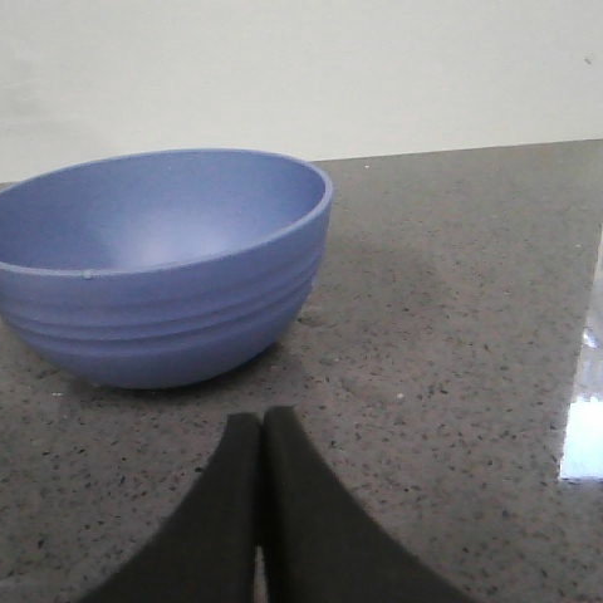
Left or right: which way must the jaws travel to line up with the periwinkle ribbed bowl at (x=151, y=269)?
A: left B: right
A
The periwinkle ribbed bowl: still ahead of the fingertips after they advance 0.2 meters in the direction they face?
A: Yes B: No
B
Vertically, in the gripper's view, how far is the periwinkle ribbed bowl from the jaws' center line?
0.010 meters up.
